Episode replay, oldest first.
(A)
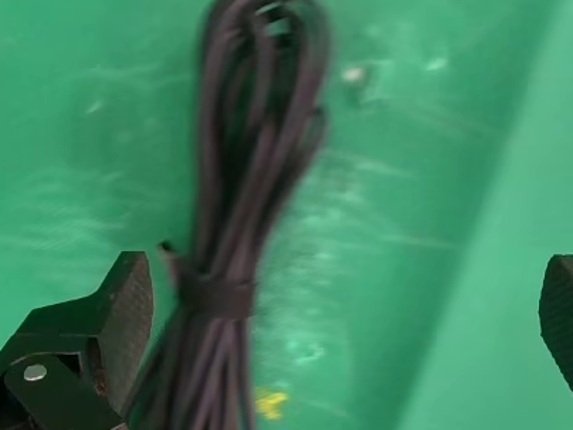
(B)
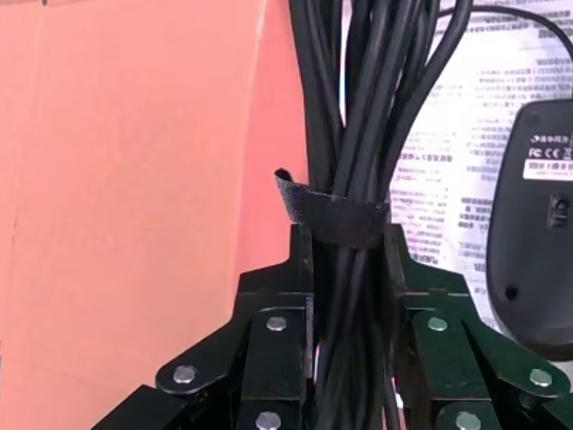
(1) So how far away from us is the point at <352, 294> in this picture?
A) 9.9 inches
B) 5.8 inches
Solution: B) 5.8 inches
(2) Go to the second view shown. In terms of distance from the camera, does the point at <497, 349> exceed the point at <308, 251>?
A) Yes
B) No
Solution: B) No
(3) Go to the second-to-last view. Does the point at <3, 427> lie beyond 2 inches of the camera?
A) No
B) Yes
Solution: B) Yes
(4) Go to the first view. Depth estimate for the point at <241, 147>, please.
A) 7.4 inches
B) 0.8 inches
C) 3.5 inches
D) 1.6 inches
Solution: A) 7.4 inches
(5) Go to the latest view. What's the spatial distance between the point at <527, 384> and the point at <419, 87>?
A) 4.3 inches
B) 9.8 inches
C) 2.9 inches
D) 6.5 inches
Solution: C) 2.9 inches
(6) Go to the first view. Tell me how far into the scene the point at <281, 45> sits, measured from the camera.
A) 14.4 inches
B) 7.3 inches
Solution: B) 7.3 inches
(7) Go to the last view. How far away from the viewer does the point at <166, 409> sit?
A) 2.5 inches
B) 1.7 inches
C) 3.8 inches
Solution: C) 3.8 inches
